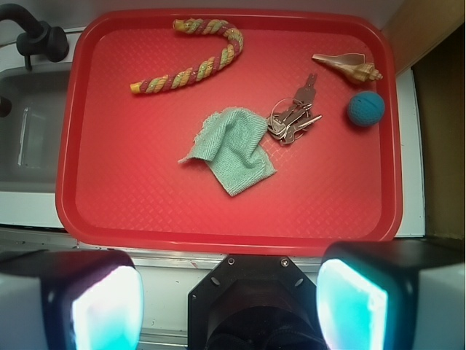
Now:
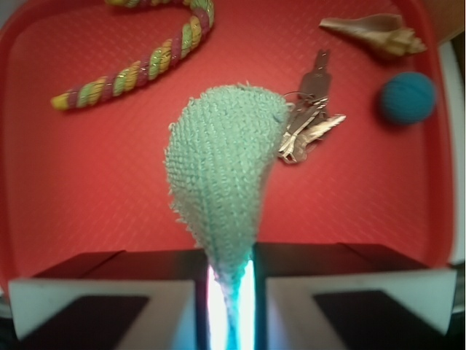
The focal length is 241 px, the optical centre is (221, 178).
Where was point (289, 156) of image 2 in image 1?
[283, 139]
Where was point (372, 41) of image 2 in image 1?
[345, 71]
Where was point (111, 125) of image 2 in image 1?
[166, 107]
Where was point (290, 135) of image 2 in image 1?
[285, 125]
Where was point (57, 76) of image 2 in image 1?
[133, 70]
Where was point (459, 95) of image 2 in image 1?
[414, 112]
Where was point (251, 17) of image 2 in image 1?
[266, 48]
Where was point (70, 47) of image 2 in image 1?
[143, 53]
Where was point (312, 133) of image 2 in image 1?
[300, 126]
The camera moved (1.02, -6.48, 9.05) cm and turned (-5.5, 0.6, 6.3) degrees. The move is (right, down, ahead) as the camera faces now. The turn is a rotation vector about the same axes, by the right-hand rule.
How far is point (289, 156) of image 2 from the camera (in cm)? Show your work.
In image 1: (283, 139)
Lens distortion: small
Without the rotation = (283, 139) rotated by (5.5, -0.6, -6.3) degrees = (276, 108)
Disparity in y = 108 - 156 = -48 px
Pixels from centre = 108 - 178 = -70 px
Depth = (focal length × move down - pixels from centre × move ahead) / disparity = (241 × (-6.48) - (-70) × 9.05) / (-48) = (-1561.68 - (-633.5)) / (-48) = -928.18 / (-48) = 19.3 cm
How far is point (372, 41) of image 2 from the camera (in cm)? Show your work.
In image 1: (345, 71)
Lens distortion: too large to triangulate
Estimated depth ≈ 19.1 cm
